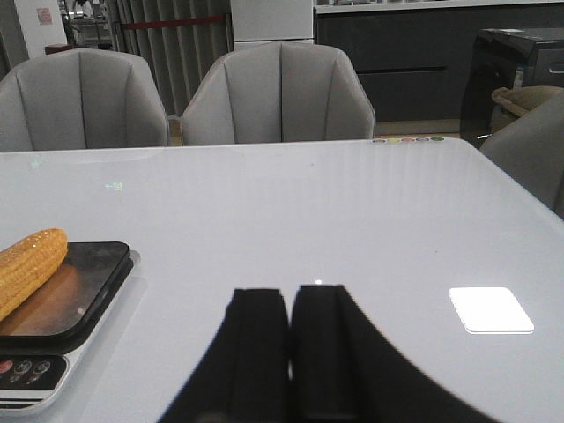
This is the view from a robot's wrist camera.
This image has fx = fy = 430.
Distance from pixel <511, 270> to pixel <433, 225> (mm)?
around 112 millimeters
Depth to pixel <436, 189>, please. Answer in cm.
around 63 centimeters
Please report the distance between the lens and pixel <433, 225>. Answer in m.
around 0.54 meters
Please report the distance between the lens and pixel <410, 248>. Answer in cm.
around 49 centimeters
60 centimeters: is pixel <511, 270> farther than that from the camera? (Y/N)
N
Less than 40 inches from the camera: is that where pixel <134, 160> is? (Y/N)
Y
